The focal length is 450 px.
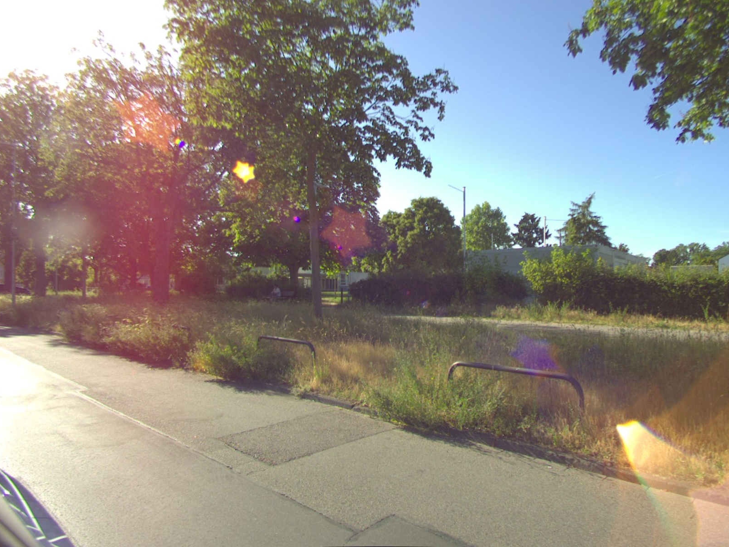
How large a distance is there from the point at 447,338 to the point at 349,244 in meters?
18.1

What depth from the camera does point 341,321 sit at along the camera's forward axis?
9711mm

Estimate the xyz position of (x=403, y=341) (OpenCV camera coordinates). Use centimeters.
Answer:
(78, 130, 899)

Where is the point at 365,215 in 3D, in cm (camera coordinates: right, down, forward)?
(9, -384, 3110)

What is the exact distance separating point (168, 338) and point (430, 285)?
38.9 feet

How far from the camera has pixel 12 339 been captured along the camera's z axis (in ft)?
42.4

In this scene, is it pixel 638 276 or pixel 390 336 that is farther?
pixel 638 276

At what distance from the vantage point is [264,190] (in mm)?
18936

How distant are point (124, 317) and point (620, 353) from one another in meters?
10.9

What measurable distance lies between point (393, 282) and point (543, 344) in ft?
41.4

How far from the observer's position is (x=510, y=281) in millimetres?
16747

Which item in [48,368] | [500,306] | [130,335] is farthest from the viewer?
[500,306]

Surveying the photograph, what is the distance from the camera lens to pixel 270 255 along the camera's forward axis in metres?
29.6

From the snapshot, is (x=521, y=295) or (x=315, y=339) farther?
(x=521, y=295)

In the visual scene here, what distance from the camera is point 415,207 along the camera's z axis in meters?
40.1

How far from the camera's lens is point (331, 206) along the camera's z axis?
87.3 ft

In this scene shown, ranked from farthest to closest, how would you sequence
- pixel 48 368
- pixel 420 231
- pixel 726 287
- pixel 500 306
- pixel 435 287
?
pixel 420 231 > pixel 435 287 > pixel 500 306 > pixel 726 287 > pixel 48 368

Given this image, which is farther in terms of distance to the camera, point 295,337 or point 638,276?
point 638,276

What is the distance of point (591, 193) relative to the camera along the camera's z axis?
219 ft

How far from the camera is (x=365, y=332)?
888 cm

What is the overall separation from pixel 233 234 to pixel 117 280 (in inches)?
982

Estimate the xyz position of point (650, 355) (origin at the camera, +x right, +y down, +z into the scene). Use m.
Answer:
(4.20, 1.17, 6.50)

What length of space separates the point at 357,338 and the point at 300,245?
16.2 m
